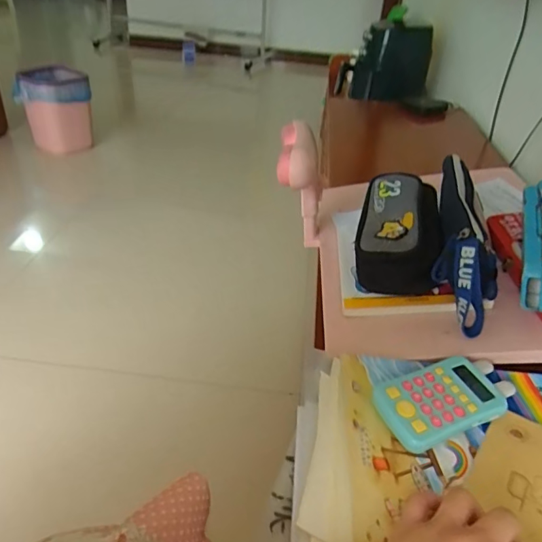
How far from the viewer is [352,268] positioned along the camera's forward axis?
62.7 cm

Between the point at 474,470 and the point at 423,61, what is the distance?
1.85 meters

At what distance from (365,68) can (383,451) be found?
1.80 meters

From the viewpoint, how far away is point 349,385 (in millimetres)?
459

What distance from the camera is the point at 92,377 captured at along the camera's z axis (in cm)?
104.9

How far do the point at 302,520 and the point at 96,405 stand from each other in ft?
2.69

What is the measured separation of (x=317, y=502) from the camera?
354 mm

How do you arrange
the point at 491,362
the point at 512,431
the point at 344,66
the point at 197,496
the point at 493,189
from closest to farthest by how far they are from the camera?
1. the point at 197,496
2. the point at 512,431
3. the point at 491,362
4. the point at 493,189
5. the point at 344,66

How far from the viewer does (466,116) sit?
1.41 m

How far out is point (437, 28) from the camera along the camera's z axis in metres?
1.82

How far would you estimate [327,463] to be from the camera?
38.2 cm

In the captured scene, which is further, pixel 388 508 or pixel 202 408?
pixel 202 408

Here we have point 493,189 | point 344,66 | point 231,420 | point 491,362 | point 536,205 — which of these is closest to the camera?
point 491,362

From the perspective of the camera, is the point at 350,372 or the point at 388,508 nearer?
the point at 388,508

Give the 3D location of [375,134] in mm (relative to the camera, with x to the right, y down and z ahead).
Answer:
(338, -443, 1525)

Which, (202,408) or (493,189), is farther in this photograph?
(202,408)

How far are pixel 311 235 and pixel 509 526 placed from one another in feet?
1.56

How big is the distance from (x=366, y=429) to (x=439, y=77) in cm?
196.5

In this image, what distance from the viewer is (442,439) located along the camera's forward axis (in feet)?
1.32

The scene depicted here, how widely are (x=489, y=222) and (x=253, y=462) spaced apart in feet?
2.20

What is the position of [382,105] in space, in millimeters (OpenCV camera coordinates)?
(358, -534, 1520)

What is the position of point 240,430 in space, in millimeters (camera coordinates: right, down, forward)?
(-65, 342, 1010)

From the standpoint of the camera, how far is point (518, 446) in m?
0.42
